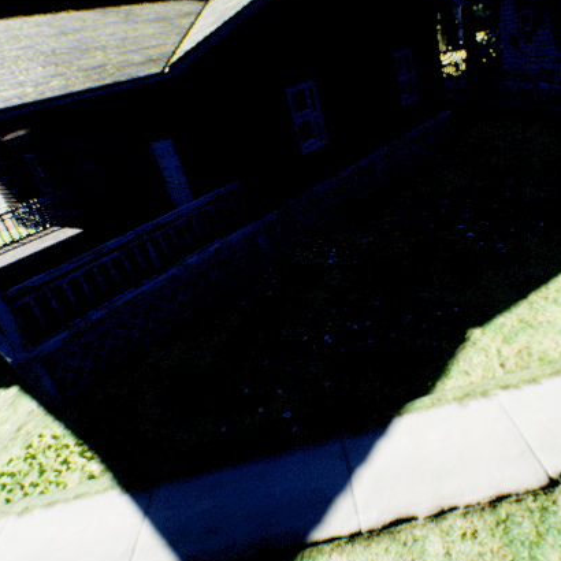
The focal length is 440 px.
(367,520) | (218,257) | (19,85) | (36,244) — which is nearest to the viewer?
(367,520)

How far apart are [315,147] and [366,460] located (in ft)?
26.4

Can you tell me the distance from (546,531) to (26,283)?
23.3 ft

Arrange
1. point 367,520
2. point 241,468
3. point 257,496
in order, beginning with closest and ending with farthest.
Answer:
1. point 367,520
2. point 257,496
3. point 241,468

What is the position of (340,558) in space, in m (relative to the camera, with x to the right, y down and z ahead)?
(0.53, 2.35, 3.96)

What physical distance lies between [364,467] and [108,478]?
3175 mm

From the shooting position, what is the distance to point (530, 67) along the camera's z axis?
64.9 ft

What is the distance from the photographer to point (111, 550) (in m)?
4.76

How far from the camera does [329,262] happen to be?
9338 millimetres

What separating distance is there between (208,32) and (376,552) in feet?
27.0

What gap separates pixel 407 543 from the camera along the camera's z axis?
3884mm

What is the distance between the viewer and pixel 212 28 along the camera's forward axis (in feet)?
26.0

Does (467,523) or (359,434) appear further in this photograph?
(359,434)

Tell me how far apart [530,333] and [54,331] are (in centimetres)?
743

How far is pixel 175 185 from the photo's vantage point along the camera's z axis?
446 inches

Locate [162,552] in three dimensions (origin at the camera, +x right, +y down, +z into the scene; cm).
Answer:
(-112, 258, 456)

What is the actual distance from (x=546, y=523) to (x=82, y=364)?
6.87m

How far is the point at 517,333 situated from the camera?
5.81 metres

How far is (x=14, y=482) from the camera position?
6200 millimetres

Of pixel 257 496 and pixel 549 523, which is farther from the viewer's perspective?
pixel 257 496

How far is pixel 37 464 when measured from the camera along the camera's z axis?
21.1 ft

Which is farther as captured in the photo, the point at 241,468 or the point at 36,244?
the point at 36,244

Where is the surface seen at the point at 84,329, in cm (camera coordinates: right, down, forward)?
(-318, 74, 745)
